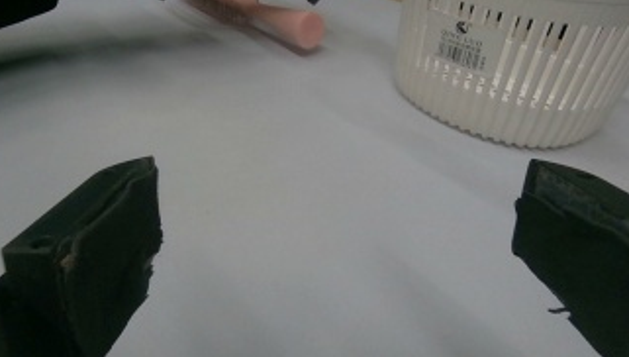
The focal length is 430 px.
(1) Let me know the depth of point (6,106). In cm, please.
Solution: 28.9 cm
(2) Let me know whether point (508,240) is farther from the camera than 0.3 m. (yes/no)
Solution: no
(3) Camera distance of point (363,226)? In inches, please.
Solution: 8.5 in
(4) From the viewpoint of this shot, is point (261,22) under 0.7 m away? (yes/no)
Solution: yes
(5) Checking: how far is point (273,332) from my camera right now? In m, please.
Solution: 0.170 m
